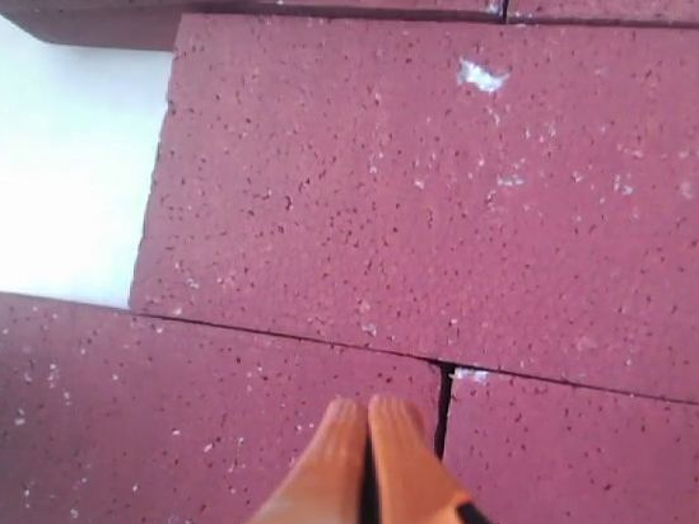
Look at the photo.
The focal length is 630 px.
left or right to line up w/ the brick located at 130,438?
Left

What vertical offset, in the gripper frame, lies between the propped dark-red paver located at 546,202 and the gripper's approach axis? Give it in m.
Up by 0.022 meters

what's the forward distance to the propped dark-red paver located at 546,202 from the fingertips along the approach axis
Give it in m.
0.105 meters

What is the projected distance from the fingertips to the brick located at 130,438 along the approach direction? Give it in m.
0.102 meters

